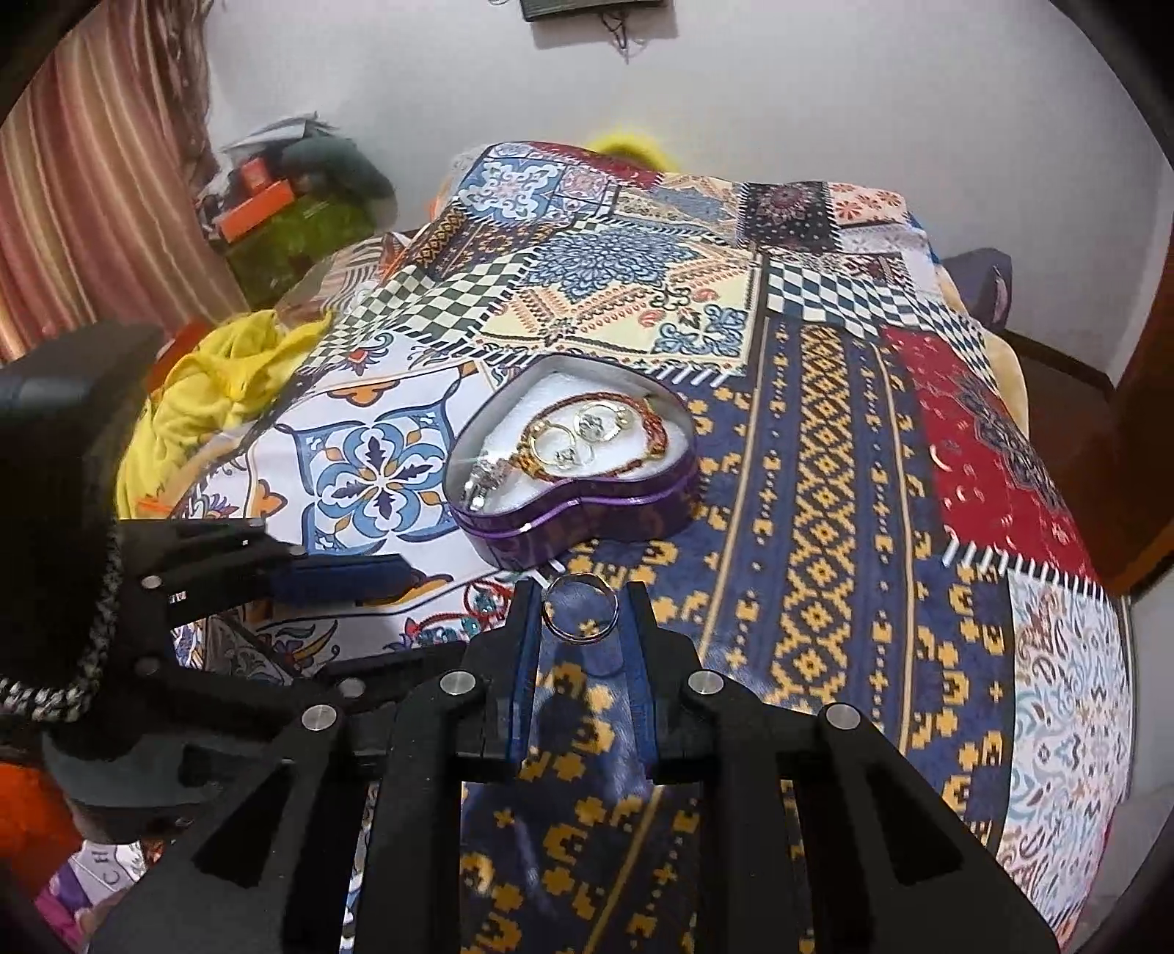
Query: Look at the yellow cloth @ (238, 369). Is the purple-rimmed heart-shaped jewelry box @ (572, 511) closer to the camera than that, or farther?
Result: Closer
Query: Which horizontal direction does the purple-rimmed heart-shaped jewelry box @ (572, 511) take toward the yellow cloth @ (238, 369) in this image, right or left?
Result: Left
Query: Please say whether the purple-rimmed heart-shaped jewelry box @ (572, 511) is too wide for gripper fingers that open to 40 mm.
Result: Yes
